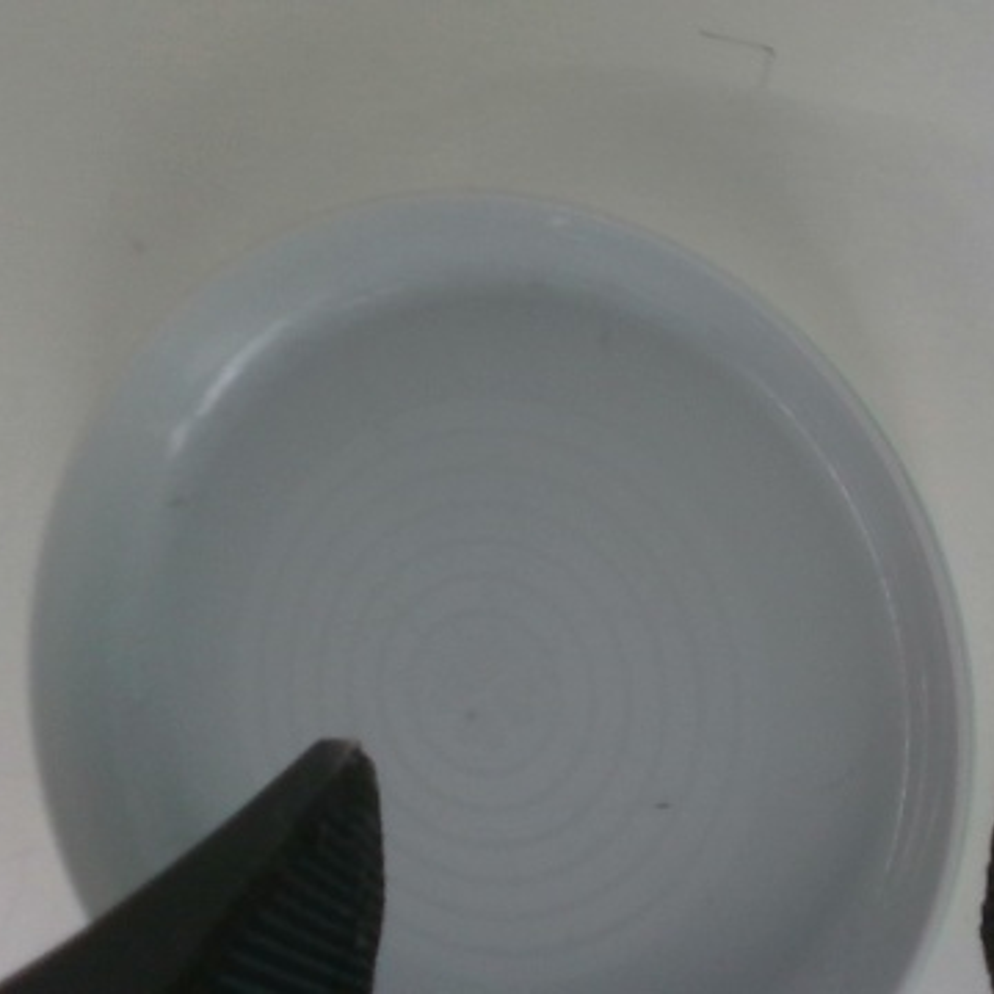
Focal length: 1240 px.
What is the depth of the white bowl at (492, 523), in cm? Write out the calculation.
Real size ~ 16.7 cm
Opposite edges: (40, 595), (948, 595)
Apparent size = 948 - 40 = 908 px
Distance from the camera = focal length * real size / apparent size = 1240 * 16.7 / 908 = 22.8 cm
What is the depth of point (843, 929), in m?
0.219
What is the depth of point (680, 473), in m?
0.227
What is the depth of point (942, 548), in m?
0.215
